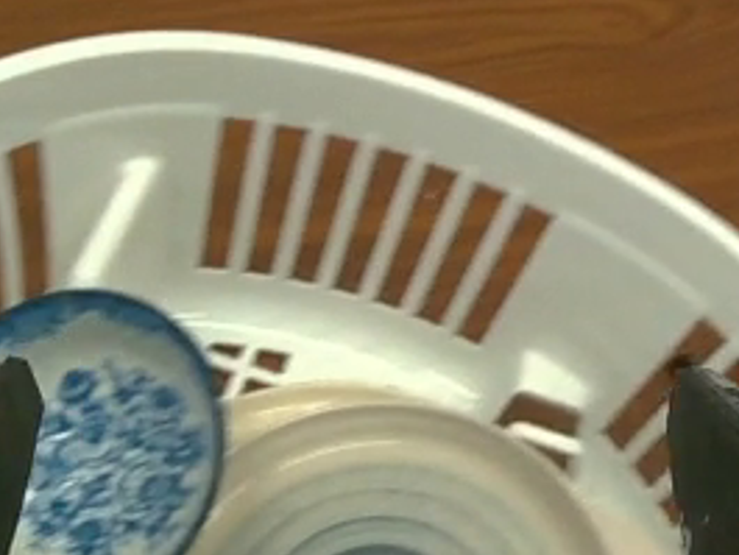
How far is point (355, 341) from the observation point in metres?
0.54

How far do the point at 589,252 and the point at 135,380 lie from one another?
0.19m

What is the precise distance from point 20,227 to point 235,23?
0.23m

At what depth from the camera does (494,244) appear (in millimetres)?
474

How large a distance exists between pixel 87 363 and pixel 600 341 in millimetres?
219

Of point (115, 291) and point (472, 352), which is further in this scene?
point (472, 352)

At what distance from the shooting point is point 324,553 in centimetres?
42.6

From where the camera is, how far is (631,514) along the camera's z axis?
50.3cm

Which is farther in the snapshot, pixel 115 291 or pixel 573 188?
pixel 573 188

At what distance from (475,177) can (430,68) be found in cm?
23.6

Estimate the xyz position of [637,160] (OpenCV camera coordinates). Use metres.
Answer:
(0.167, -0.073, 0.670)

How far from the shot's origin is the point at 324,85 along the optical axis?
0.43m

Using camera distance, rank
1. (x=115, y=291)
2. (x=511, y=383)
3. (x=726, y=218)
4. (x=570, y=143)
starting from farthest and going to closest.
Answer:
(x=726, y=218) > (x=511, y=383) > (x=570, y=143) > (x=115, y=291)

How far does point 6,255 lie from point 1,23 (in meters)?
0.22

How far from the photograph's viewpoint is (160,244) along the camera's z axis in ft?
1.58

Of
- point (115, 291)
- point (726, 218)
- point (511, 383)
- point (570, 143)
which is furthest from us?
point (726, 218)

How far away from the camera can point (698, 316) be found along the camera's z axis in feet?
1.45

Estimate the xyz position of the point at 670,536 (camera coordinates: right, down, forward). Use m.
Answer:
(0.136, 0.116, 0.490)

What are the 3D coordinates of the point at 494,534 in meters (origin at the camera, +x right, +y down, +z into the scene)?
(0.048, 0.098, 0.420)

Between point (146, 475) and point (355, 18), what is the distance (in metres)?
0.36

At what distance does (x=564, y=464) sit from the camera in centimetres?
49.7

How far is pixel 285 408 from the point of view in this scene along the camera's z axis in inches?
18.94
